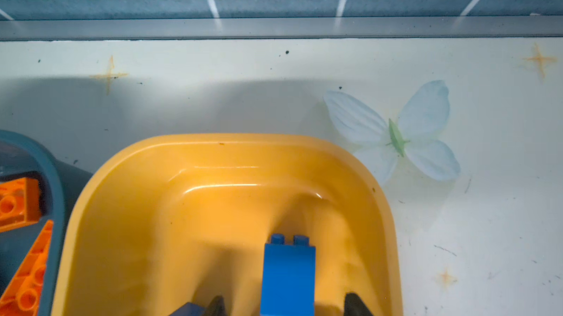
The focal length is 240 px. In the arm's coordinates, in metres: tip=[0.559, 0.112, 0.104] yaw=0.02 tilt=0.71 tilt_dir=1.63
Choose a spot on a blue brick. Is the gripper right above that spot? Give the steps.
Blue brick: pixel (287, 280)
Spot straight below the gripper: (282, 282)
Gap right in the image ≈ 0.003 m
Gap up in the image ≈ 0.001 m
Image right, in the arm's axes = (cos(yaw), sin(yaw)) = (cos(0.02), sin(0.02)) = (1.000, 0.020)
Image up, in the arm's axes = (-sin(yaw), cos(yaw)) = (-0.020, 1.000)
Move = gap right × image right + gap up × image up = 0.003 × (1.000, 0.020) + 0.001 × (-0.020, 1.000) = (0.003, 0.001) m
Target = tip + move = (0.559, 0.112) + (0.003, 0.001) = (0.562, 0.113) m
Length of the move = √(0.003² + 0.001²) = 0.003 m
Lined up (within 0.02 m)? 0.003 < 0.02, so yes
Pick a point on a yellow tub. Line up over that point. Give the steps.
Yellow tub: pixel (157, 155)
Spot straight below the gripper: (282, 282)
Gap right in the image ≈ -0.070 m
Gap up in the image ≈ 0.067 m
Image right, in the arm's axes = (cos(yaw), sin(yaw)) = (cos(0.02), sin(0.02)) = (1.000, 0.020)
Image up, in the arm's axes = (-sin(yaw), cos(yaw)) = (-0.020, 1.000)
Move = gap right × image right + gap up × image up = -0.070 × (1.000, 0.020) + 0.067 × (-0.020, 1.000) = (-0.071, 0.066) m
Target = tip + move = (0.559, 0.112) + (-0.071, 0.066) = (0.488, 0.178) m
Length of the move = √((-0.071)² + 0.066²) = 0.097 m
Lined up before the move (within 0.02 m)? 0.097 ≥ 0.02, so no
